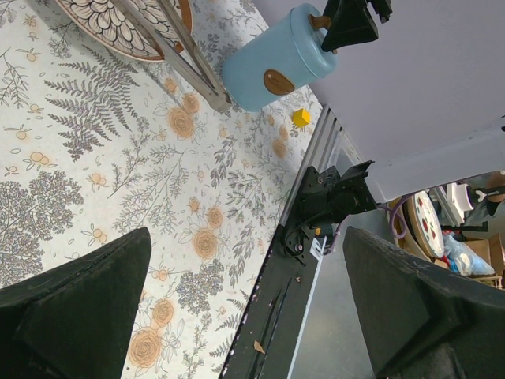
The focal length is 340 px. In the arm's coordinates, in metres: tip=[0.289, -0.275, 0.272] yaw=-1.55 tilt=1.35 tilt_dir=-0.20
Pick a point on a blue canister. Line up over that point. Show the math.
Blue canister: pixel (272, 59)
Going straight down, the gripper lands at: (54, 285)
Error right in the picture ≈ 0.195 m
Error up in the picture ≈ 0.335 m
Picture right, in the arm's axes = (cos(yaw), sin(yaw)) = (cos(-1.55), sin(-1.55)) = (0.021, -1.000)
Picture up, in the arm's axes = (-sin(yaw), cos(yaw)) = (1.000, 0.021)
Move = error right * picture right + error up * picture up = 0.195 * (0.021, -1.000) + 0.335 * (1.000, 0.021) = (0.339, -0.188) m
Goal = tip + move = (0.289, -0.275) + (0.339, -0.188) = (0.628, -0.463) m
Length of the move = sqrt(0.339^2 + (-0.188)^2) = 0.388 m
Lined up already (within 0.02 m)? 0.388 >= 0.02, so no
